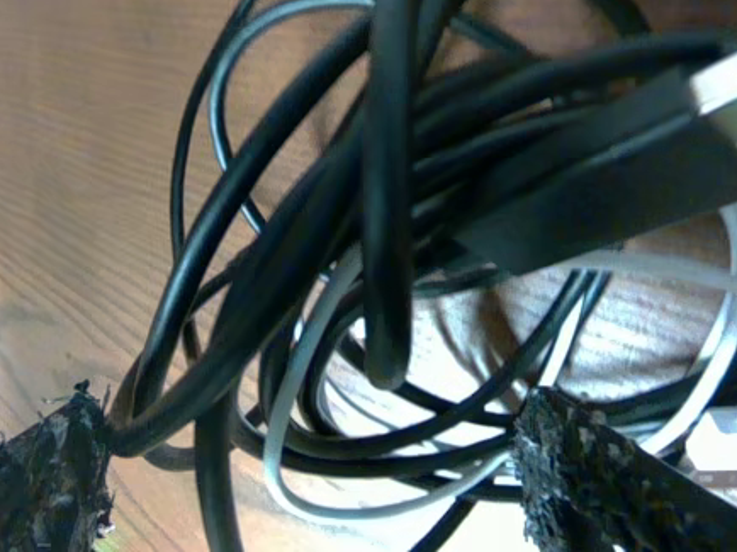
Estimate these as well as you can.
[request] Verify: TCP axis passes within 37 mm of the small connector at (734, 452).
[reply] No.
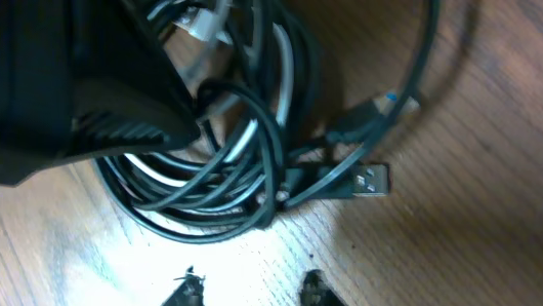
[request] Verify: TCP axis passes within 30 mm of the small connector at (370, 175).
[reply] No.
